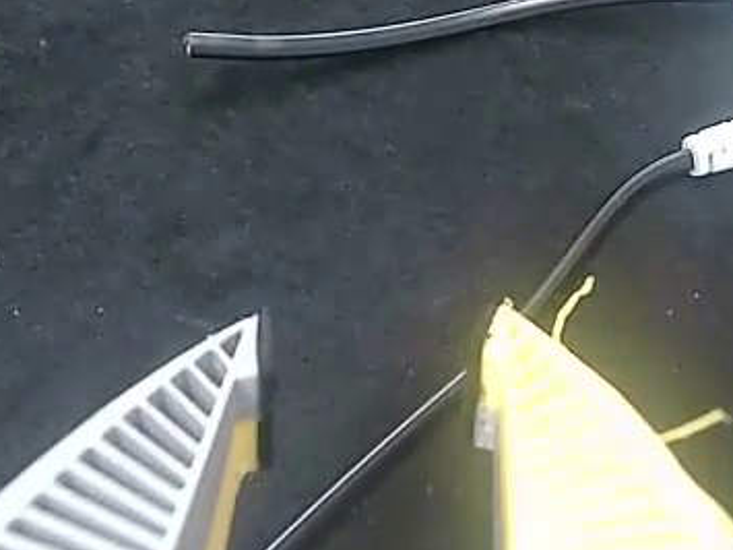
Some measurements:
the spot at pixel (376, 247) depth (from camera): 7.1 in
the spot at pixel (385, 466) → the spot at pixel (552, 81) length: 3.5 in
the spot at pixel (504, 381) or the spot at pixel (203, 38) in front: the spot at pixel (504, 381)
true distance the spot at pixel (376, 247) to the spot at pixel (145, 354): 1.9 in
